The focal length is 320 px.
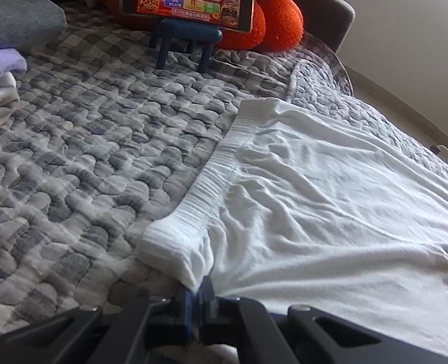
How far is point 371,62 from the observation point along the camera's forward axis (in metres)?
1.859

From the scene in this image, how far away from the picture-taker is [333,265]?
0.188 metres

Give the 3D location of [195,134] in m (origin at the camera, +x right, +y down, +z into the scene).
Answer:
(-0.024, -0.041, 0.273)

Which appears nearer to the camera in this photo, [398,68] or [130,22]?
[130,22]

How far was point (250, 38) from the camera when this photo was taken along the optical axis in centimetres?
41.2

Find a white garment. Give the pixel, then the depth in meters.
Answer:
(325, 216), 0.215 meters

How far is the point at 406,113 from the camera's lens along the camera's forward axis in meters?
1.916

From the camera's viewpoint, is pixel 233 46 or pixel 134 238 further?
pixel 233 46

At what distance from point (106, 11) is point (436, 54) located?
2048 millimetres

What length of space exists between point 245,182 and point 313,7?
565mm

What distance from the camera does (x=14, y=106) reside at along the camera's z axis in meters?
0.219

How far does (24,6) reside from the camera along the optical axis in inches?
7.11

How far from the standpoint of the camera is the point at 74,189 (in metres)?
0.195

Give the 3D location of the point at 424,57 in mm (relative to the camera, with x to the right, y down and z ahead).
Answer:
(1321, -828, 1682)

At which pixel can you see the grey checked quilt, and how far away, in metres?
(47, 164), 0.202 metres

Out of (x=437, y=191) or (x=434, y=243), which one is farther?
(x=437, y=191)

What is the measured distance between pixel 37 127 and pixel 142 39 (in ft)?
0.713

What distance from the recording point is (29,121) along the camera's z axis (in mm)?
231

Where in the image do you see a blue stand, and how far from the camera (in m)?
(188, 32), 0.325 m

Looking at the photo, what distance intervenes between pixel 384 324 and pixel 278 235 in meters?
0.090
